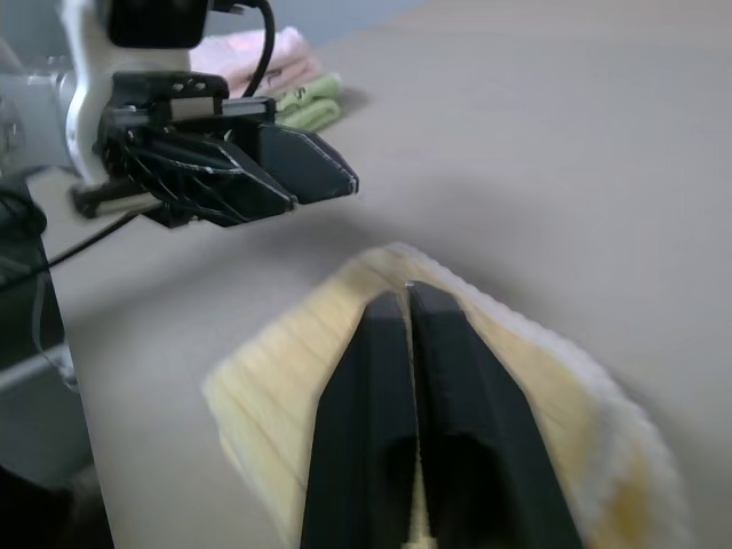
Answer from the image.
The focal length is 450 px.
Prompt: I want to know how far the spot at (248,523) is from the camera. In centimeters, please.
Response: ~18.5 cm.

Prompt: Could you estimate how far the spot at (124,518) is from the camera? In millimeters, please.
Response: ~206 mm.

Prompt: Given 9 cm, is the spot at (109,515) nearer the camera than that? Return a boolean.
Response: False

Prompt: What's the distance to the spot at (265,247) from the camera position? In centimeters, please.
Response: ~33.0 cm.

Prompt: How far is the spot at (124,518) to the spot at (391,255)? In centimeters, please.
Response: ~18.9 cm.

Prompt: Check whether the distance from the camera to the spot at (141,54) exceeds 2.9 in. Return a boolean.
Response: True

